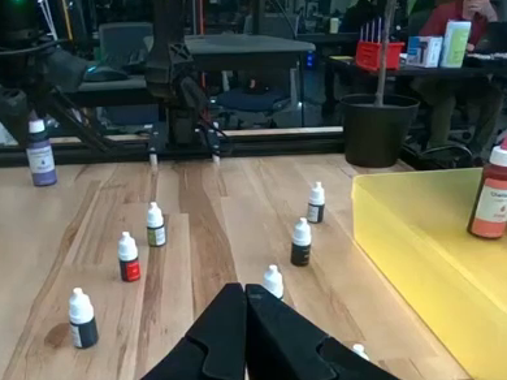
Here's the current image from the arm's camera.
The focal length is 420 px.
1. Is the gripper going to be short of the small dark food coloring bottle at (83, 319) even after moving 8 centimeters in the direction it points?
Yes
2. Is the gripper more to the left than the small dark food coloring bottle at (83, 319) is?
No
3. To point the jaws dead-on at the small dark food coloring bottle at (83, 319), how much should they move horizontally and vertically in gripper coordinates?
10.0 centimeters to the left, 12.1 centimeters down
